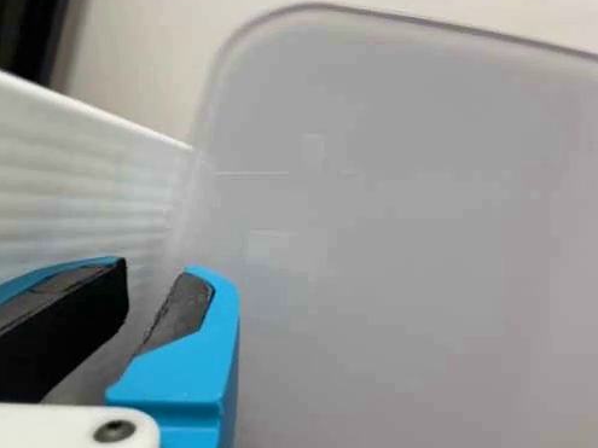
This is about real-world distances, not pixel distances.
The distance of pixel column 387, row 249 from pixel column 137, row 15 is about 57.0 cm.
The distance between the camera and pixel column 387, row 249 comes out to 21.1 cm.
From the lens, pixel column 400, row 268 is about 21.0 cm away.
